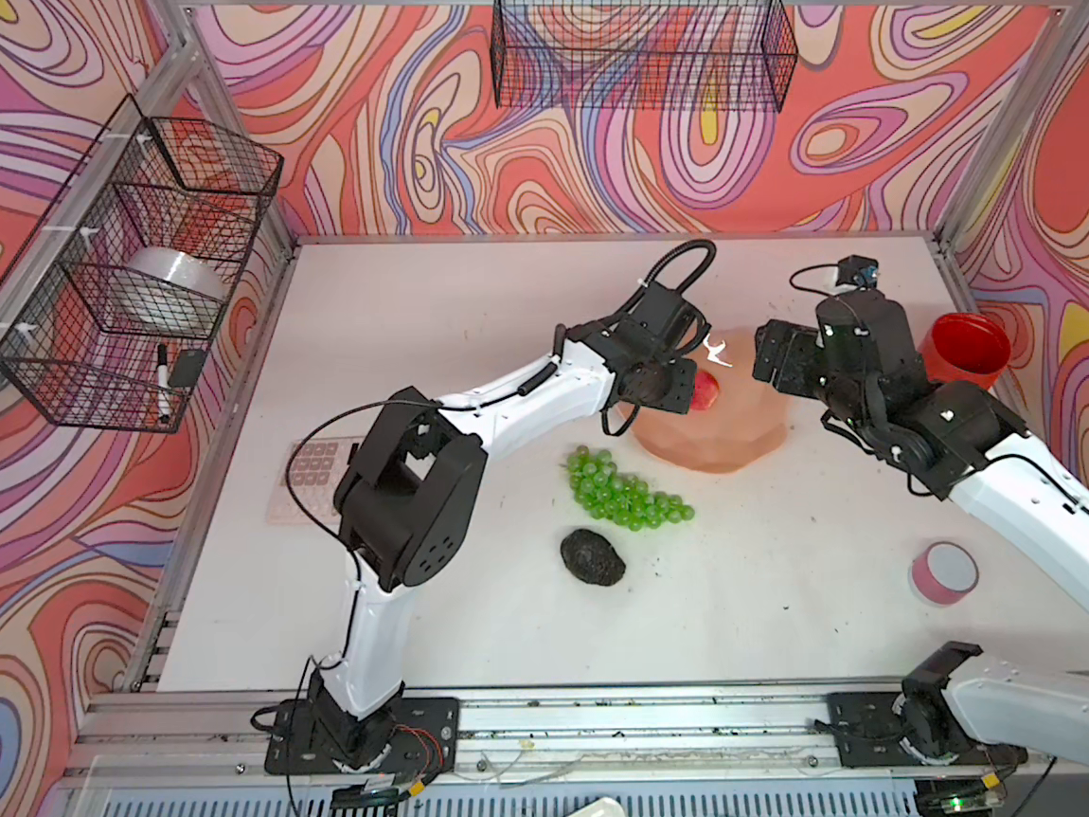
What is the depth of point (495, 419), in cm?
54.9
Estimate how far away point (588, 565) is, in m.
0.826
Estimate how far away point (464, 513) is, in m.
0.533
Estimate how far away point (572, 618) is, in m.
0.836
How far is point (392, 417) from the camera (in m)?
0.533
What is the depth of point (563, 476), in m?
0.941
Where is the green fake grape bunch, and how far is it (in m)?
(598, 485), 0.878 m
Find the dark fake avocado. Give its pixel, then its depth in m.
(585, 552), 0.828 m
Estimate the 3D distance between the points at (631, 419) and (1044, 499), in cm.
43.6
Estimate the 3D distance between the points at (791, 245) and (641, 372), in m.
0.677
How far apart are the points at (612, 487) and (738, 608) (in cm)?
20.6
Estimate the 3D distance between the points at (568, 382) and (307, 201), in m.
0.791
